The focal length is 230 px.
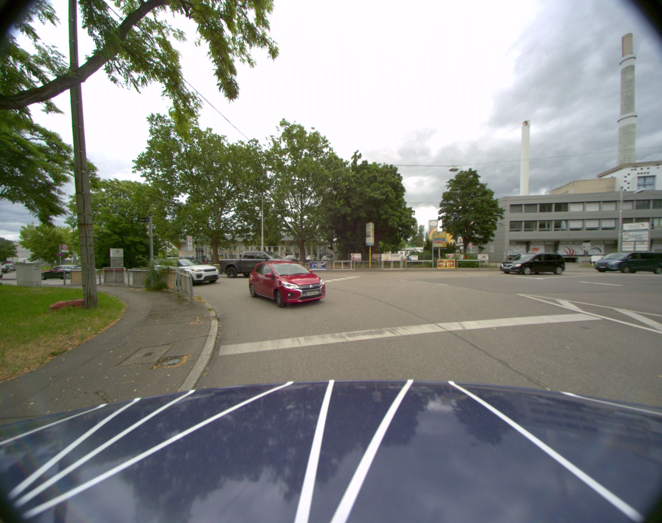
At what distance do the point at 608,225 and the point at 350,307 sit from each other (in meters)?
60.2

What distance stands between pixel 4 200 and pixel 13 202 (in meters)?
0.20

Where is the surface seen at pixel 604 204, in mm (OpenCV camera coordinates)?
(49015, -10638, 41825)

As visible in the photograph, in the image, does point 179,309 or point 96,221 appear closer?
point 179,309

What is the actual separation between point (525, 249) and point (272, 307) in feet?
183

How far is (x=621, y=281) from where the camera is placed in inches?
550

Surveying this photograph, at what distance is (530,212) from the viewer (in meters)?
43.3

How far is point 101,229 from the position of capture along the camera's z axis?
93.7 ft

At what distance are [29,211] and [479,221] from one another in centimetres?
3363

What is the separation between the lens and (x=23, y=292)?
10.2 metres

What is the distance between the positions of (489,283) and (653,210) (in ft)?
182

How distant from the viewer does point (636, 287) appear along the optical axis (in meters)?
11.3

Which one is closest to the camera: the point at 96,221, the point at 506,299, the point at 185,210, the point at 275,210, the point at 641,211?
the point at 506,299

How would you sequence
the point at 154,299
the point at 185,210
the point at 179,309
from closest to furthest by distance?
the point at 179,309
the point at 154,299
the point at 185,210

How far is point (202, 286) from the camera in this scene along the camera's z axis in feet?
44.5

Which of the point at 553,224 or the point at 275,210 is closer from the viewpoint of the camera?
the point at 275,210

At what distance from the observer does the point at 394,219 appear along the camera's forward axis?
2553cm

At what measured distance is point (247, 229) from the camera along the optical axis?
34832 mm

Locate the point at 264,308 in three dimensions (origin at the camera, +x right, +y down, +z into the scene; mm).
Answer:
(-2390, 1556, 8182)

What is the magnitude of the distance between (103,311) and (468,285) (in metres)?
14.9

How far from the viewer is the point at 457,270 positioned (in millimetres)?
22720

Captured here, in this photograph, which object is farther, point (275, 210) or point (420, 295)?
point (275, 210)

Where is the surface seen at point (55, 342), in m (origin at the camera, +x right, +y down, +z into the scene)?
(-5.36, 1.52, 4.51)
